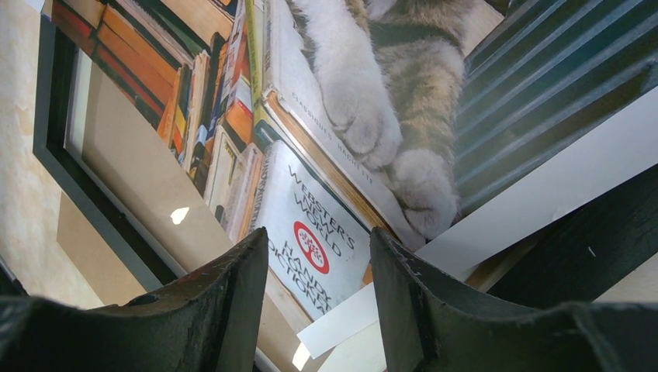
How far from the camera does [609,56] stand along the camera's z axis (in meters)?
0.10

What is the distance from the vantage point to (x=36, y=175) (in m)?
0.34

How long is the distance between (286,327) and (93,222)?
0.17 m

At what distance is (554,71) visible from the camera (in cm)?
10.6

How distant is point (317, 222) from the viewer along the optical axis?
16.8 cm

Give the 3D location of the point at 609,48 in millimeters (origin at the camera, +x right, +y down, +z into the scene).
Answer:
(83, -41, 98)

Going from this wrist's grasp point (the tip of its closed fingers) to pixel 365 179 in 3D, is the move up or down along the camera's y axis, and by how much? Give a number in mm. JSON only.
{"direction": "up", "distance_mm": 24}

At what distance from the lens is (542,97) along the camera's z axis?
0.11 m

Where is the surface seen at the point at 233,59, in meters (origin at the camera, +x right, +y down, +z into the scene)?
(-0.050, -0.067, 0.174)

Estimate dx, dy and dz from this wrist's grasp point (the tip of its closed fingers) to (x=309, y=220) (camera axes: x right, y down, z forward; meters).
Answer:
(-0.006, -0.004, 0.022)

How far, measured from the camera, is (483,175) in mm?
124

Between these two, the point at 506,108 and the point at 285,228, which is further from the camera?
the point at 285,228

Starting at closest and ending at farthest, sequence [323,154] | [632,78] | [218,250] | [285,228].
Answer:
[632,78] < [323,154] < [285,228] < [218,250]

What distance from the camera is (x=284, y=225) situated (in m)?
0.18

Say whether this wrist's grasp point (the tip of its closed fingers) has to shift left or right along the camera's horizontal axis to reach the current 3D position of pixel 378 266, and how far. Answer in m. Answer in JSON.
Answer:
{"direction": "right", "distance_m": 0.022}

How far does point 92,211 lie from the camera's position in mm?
249

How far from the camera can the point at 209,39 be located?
7.06 inches

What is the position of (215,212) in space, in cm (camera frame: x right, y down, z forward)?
(-7.0, 1.5, 20.6)

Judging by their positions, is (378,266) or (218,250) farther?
(218,250)

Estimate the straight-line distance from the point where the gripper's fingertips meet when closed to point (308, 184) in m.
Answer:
0.03

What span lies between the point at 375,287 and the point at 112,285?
0.897ft

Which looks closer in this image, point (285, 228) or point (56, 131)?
point (285, 228)

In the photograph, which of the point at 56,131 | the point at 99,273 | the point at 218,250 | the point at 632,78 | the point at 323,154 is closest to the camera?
the point at 632,78

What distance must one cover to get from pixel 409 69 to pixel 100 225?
24.5cm

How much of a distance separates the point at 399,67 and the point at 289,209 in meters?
0.09

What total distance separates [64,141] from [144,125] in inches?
4.16

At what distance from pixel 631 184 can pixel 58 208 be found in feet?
1.39
